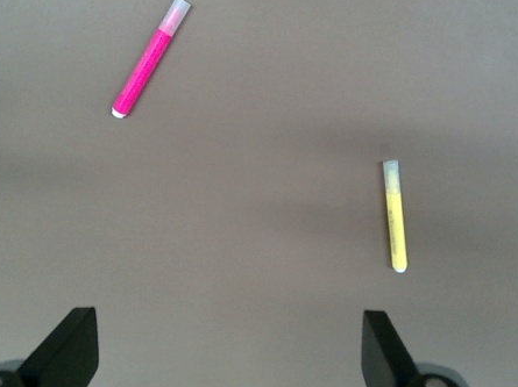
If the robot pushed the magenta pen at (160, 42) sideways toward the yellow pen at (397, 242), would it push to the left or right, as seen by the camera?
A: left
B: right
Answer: B
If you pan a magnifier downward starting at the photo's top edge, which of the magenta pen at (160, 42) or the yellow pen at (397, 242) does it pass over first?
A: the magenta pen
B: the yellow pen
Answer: A
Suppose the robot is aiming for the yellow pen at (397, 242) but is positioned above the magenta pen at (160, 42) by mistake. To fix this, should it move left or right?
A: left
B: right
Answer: B
